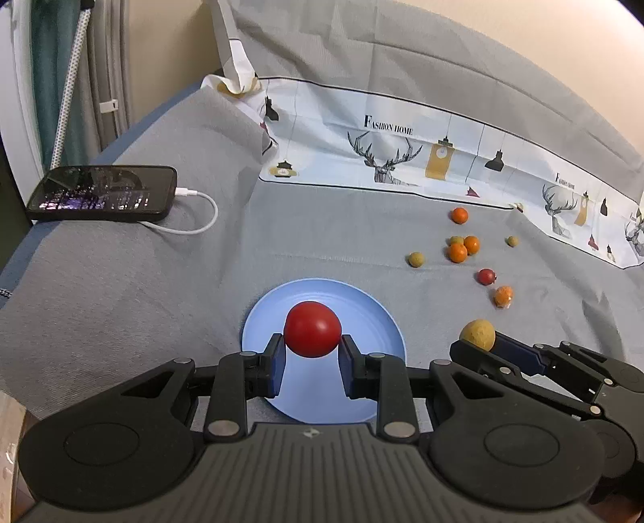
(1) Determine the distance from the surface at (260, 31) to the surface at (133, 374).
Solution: 66.9 centimetres
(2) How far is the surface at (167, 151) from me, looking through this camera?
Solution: 31.3 centimetres
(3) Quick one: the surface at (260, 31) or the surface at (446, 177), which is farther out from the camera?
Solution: The surface at (446, 177)
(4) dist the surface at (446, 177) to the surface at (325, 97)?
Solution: 37.6 centimetres
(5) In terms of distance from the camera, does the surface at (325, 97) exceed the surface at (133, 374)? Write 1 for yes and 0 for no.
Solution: 1
